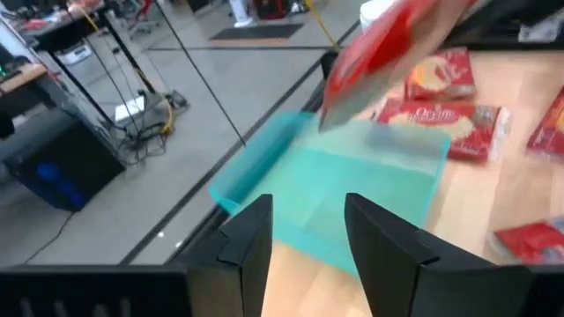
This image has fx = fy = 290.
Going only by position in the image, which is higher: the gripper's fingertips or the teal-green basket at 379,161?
the teal-green basket at 379,161
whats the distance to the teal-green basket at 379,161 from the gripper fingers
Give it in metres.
0.328
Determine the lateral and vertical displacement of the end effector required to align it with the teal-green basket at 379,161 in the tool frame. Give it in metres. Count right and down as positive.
[0.126, 0.085]
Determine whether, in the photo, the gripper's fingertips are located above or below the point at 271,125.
below
